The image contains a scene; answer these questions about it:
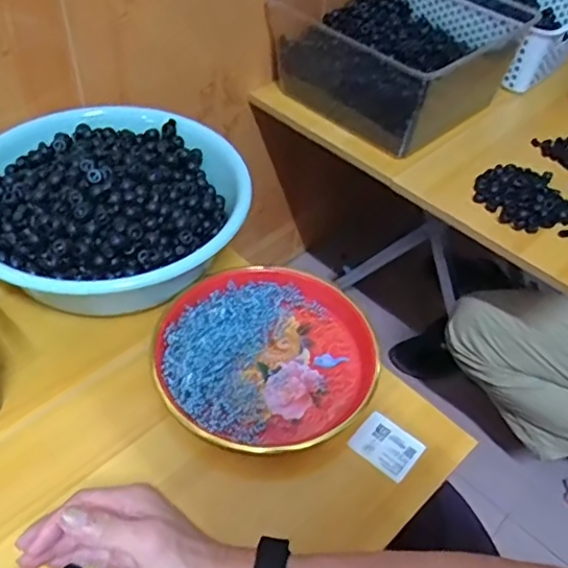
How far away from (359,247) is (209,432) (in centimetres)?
73.1

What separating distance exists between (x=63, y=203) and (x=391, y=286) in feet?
2.517

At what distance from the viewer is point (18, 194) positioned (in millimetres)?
600

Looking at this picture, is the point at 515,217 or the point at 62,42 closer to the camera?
the point at 62,42

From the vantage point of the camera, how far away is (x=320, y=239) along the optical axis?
4.120 feet

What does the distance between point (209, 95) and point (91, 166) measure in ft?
1.070

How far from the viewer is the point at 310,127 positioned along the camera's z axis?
2.850ft

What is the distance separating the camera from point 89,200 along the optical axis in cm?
58.4

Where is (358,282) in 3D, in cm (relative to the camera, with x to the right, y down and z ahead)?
(16.1, -0.3, 128.3)

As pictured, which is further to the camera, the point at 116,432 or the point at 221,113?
the point at 221,113

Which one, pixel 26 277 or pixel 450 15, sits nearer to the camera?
pixel 26 277

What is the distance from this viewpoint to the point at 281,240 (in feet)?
4.444

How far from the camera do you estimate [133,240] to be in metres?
0.579

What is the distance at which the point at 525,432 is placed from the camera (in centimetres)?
92.4

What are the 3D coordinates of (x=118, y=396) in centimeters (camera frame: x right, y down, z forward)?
(-15.6, 10.6, 55.8)

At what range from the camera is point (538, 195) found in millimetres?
745

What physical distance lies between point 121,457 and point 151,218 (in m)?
0.233

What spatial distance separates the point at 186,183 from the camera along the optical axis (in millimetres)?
662

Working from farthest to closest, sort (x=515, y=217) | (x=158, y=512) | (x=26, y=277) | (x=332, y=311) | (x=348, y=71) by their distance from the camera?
(x=348, y=71) > (x=515, y=217) > (x=332, y=311) > (x=26, y=277) > (x=158, y=512)

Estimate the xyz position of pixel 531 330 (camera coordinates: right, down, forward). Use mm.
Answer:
(343, 65, 817)

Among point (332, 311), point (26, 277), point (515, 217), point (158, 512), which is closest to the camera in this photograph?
point (158, 512)

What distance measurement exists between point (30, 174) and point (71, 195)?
68 millimetres

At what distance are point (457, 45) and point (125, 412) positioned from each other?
2.285 ft
